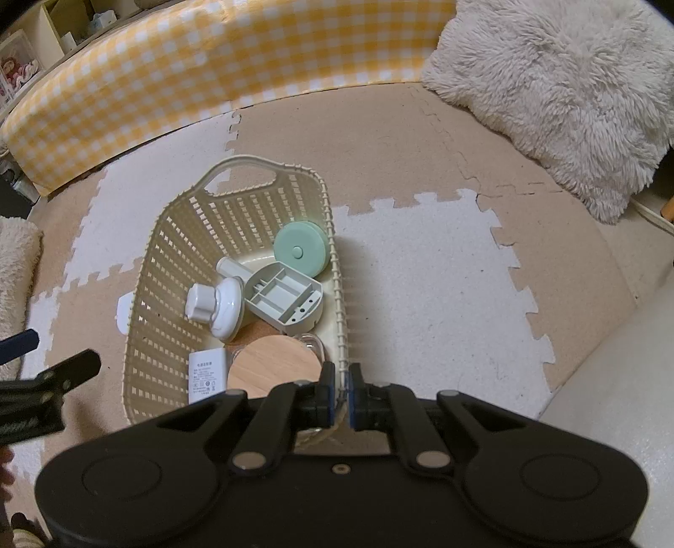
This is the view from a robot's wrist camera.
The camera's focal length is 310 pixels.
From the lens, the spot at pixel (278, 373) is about 19 cm away.
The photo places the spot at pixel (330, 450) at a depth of 20 cm.
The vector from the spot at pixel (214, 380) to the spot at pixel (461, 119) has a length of 43 cm.
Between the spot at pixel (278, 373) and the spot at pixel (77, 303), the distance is 33 cm.
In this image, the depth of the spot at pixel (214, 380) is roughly 21 cm.
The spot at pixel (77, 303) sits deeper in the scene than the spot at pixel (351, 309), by 4 cm.
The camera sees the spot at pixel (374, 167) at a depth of 34 cm.
